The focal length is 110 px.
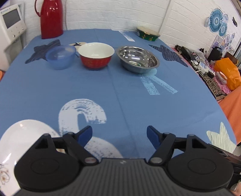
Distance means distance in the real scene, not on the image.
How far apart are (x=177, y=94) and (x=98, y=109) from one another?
0.25 m

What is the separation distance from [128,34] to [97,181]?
723mm

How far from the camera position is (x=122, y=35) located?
58.6cm

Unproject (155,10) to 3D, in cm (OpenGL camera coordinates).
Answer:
(21.7, 62.5, -58.0)

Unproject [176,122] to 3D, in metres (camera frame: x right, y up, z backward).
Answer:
(0.132, -0.057, -0.263)

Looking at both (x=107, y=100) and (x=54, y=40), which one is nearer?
(x=107, y=100)

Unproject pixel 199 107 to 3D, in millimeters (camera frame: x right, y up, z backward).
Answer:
(259, -24, -326)

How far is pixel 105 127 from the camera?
218 millimetres

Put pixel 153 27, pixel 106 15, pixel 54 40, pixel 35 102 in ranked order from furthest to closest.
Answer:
pixel 153 27 → pixel 106 15 → pixel 54 40 → pixel 35 102

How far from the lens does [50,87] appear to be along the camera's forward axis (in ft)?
0.81

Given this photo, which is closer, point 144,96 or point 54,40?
point 144,96

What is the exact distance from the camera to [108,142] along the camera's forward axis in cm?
20.0

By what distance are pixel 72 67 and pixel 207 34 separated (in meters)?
1.31

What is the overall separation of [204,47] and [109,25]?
42.54 inches

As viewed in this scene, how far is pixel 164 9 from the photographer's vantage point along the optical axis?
1.891 ft

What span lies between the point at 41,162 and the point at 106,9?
2.474 ft

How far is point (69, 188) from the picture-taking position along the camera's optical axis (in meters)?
0.04

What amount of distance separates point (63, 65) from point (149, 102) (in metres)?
0.27

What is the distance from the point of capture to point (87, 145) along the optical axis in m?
0.19

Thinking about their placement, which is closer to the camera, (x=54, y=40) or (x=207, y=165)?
(x=207, y=165)

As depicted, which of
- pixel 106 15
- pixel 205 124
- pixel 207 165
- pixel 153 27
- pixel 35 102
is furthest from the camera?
pixel 153 27

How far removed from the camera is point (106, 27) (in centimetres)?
61.3

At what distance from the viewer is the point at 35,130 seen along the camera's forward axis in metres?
0.14
